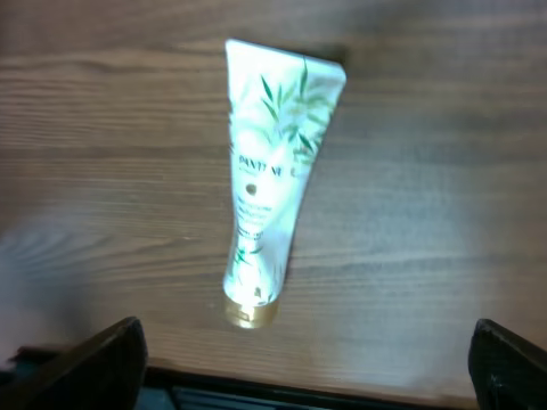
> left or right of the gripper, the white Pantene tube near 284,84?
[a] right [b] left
b
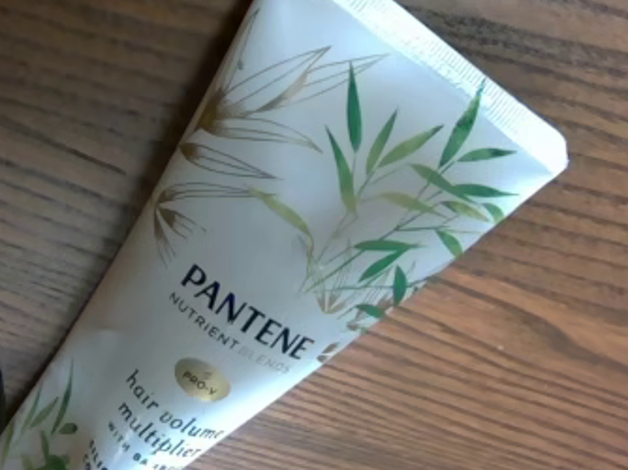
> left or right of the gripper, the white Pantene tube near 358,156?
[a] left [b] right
b
